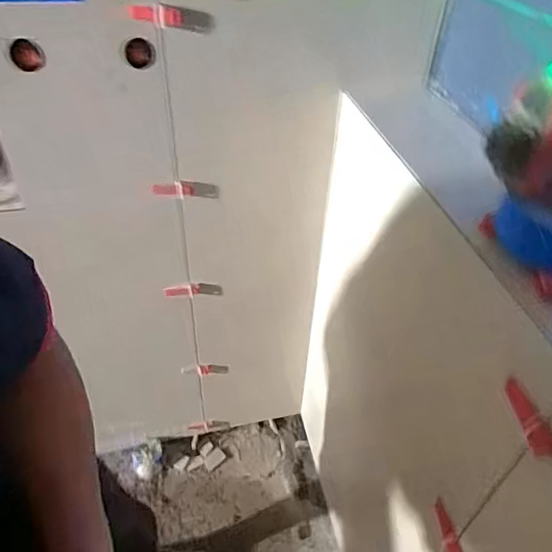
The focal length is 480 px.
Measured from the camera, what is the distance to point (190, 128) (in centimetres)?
80.1

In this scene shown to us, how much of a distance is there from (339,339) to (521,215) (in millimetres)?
1034

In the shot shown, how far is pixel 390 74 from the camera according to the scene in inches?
30.31

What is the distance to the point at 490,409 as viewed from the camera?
47.12 inches

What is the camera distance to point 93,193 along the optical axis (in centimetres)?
85.9

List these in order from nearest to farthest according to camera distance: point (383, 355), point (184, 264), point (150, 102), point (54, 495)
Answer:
point (54, 495)
point (150, 102)
point (184, 264)
point (383, 355)

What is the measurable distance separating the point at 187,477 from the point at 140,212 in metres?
0.813

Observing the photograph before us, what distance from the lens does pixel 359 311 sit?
1429 millimetres

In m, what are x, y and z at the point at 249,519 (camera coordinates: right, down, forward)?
(-0.070, 0.650, 1.299)

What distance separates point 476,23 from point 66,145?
2.247 feet

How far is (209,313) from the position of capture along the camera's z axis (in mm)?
1105

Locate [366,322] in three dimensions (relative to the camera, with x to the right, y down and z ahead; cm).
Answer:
(27.3, 14.0, 142.1)

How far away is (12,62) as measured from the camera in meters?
0.671

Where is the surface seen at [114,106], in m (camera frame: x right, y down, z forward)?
(-0.250, -0.264, 0.745)

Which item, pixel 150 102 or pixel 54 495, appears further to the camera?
pixel 150 102

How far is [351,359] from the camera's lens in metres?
1.428

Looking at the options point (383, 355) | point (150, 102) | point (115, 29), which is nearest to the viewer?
point (115, 29)

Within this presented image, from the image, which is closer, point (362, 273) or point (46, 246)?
point (46, 246)

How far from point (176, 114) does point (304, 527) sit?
1.071 metres

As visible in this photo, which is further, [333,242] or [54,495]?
[333,242]

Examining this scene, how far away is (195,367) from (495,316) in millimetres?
787

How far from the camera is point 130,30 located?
2.192 ft

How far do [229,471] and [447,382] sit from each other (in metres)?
0.659
